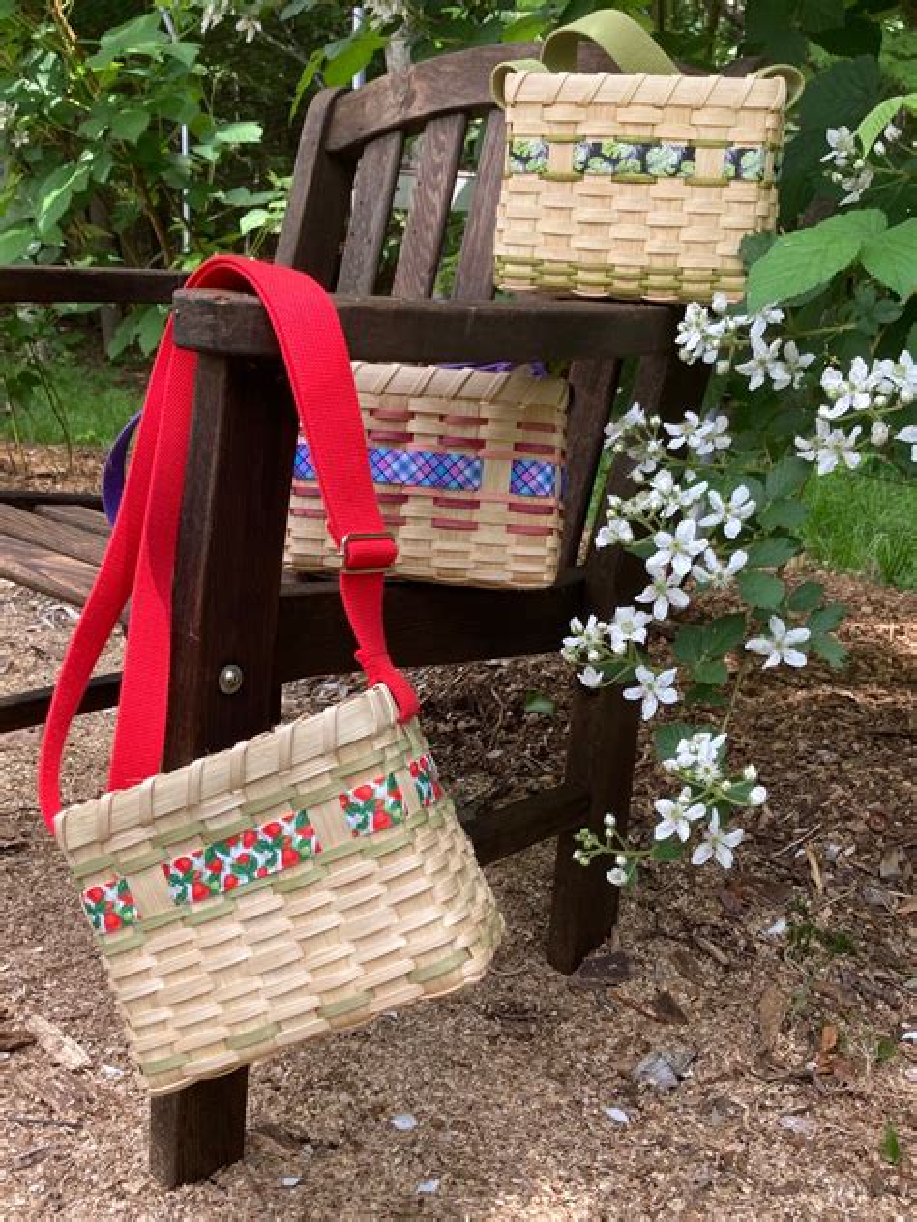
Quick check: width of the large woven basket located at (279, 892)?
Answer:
0.24 metres.
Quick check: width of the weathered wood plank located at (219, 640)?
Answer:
0.06 metres.
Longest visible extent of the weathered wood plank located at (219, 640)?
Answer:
0.54 metres.
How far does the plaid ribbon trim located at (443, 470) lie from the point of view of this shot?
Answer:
1.70 metres.
